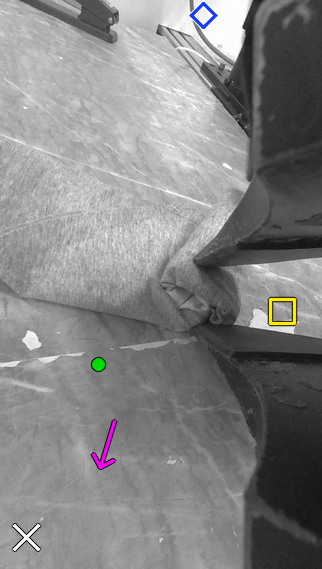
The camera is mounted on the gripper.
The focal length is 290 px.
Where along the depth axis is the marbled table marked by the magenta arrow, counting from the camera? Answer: 101 millimeters
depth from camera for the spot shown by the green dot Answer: 123 millimeters
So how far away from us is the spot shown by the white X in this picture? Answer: 85 millimeters
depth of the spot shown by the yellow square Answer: 182 millimeters
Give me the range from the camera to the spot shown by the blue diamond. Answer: 577 millimeters
